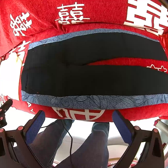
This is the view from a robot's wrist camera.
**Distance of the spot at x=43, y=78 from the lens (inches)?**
12.8 inches.

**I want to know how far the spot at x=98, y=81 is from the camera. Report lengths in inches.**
11.2 inches.

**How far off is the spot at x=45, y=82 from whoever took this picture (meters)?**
0.321 meters.

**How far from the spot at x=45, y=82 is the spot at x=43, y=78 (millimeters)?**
23 millimeters.

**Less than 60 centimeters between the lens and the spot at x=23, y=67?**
Yes.

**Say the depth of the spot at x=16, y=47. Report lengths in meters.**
0.452 meters.

